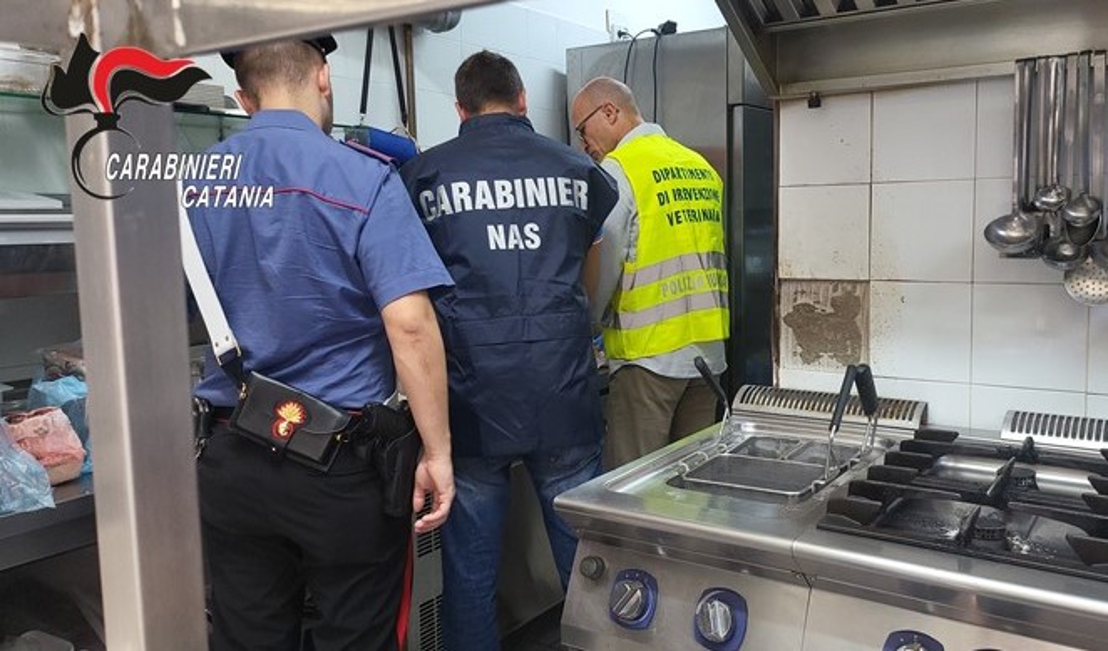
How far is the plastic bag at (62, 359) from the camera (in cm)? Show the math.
Edges: (39, 361), (84, 362)
Physical size ≈ 8.1 cm
Apparent size = √((84 - 39)² + (362 - 361)²) = 45 px
Focal length ≈ 930 px
Depth = focal length · physical size / apparent size = 930 · 8.1 / 45 = 167.4 cm
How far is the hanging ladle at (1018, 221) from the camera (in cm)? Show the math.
Edges: (1016, 63), (1014, 256)
Physical size ≈ 29.4 cm
Apparent size = √((1016 - 1014)² + (256 - 63)²) = 193 px
Depth = focal length · physical size / apparent size = 930 · 29.4 / 193 = 141.7 cm
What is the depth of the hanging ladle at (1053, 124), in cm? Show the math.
Edges: (1051, 56), (1050, 211)
Physical size ≈ 23.3 cm
Apparent size = √((1051 - 1050)² + (211 - 56)²) = 155 px
Depth = focal length · physical size / apparent size = 930 · 23.3 / 155 = 139.8 cm
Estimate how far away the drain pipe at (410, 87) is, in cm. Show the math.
Edges: (407, 24), (412, 136)
Physical size ≈ 31.1 cm
Apparent size = √((412 - 407)² + (136 - 24)²) = 112 px
Depth = focal length · physical size / apparent size = 930 · 31.1 / 112 = 258.2 cm
